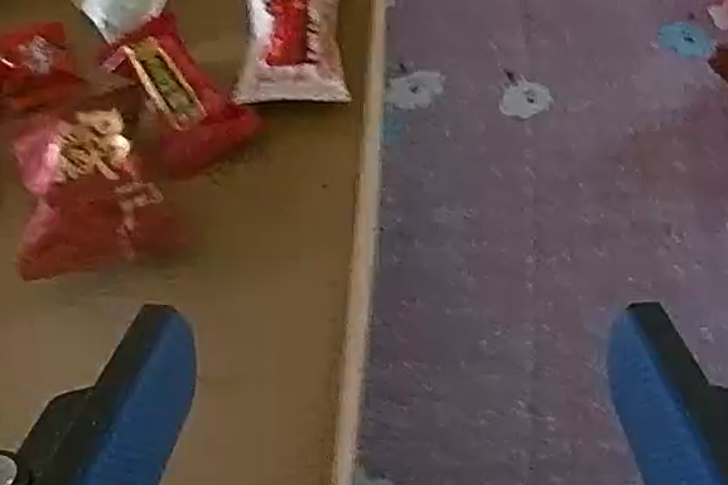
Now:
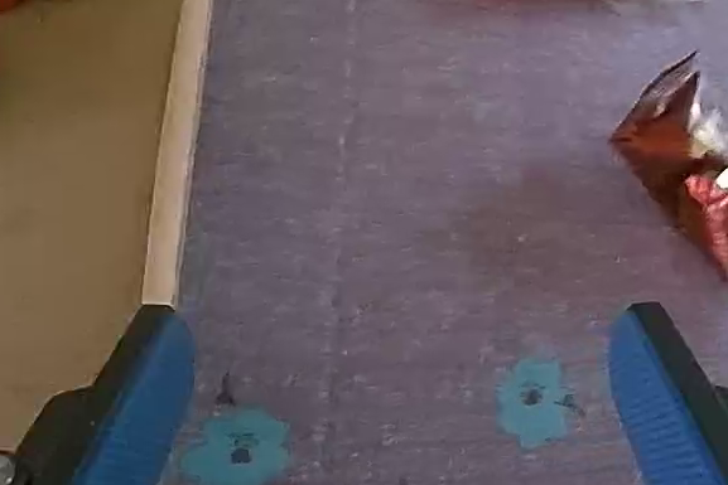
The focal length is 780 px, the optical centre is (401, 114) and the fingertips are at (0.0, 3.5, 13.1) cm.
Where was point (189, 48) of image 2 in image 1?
[368, 185]
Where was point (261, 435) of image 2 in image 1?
out of view
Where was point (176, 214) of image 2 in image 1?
[361, 332]
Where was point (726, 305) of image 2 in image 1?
out of view
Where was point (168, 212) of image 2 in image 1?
[355, 333]
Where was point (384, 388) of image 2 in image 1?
out of view
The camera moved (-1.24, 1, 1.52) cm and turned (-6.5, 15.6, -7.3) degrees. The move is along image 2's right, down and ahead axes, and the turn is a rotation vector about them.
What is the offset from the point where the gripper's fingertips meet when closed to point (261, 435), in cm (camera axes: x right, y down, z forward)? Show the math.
Match in image 1: out of view, so can't triangulate
Depth by eye ≈ 15.8 cm
Right of the camera ≈ -3.0 cm
Down from the camera ≈ 7.0 cm
Offset = (right, down, depth) − fingertips = (-3.0, 7.0, 15.8) − (0.0, 3.5, 13.1) = (-3.0, 3.5, 2.7) cm
Would closing now pinch that exact spot? no
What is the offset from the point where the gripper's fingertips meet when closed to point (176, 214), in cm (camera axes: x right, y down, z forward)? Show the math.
Match in image 1: (361, 332)
Lens distortion: too large to triangulate
Depth by eye ≈ 14.9 cm
Right of the camera ≈ -4.5 cm
Down from the camera ≈ 2.0 cm
Offset = (right, down, depth) − fingertips = (-4.5, 2.0, 14.9) − (0.0, 3.5, 13.1) = (-4.5, -1.5, 1.8) cm
Would closing now pinch that exact spot? no
